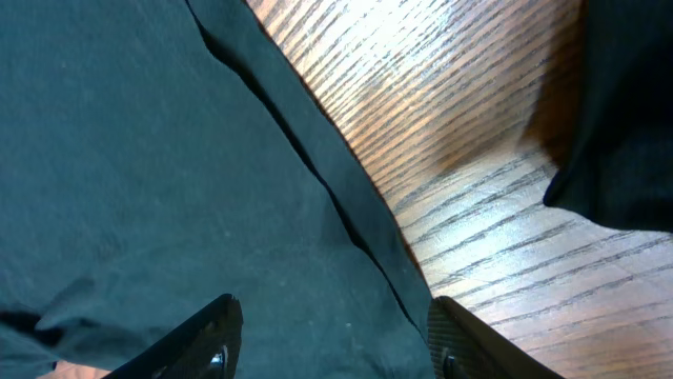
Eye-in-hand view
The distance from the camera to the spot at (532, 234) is 0.118 m.
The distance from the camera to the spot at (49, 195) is 0.213 m.
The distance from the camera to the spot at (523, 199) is 0.114 m.
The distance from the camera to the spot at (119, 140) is 0.169 m.
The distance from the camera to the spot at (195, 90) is 0.137 m.
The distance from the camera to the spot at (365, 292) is 0.156 m.
